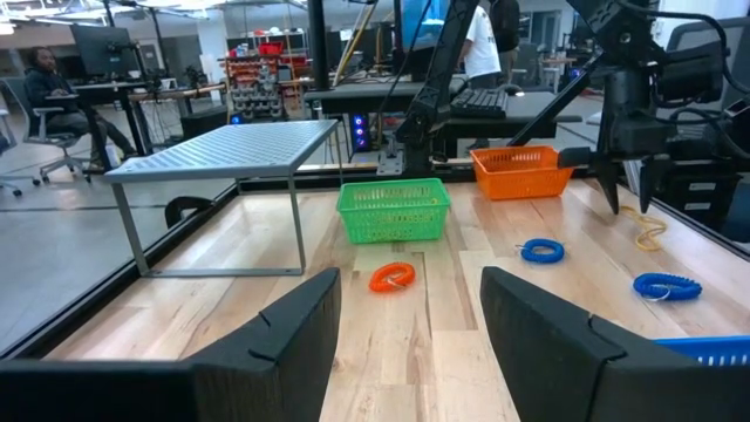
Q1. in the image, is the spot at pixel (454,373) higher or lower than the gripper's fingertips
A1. lower

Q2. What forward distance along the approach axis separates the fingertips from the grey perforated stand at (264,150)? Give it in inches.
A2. 15.0

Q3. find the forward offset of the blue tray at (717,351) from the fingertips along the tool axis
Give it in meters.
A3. 0.096

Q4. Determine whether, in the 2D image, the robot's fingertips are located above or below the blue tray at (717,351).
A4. above

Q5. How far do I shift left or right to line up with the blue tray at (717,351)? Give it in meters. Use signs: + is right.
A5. 0.202

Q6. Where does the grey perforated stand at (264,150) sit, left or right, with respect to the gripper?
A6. left

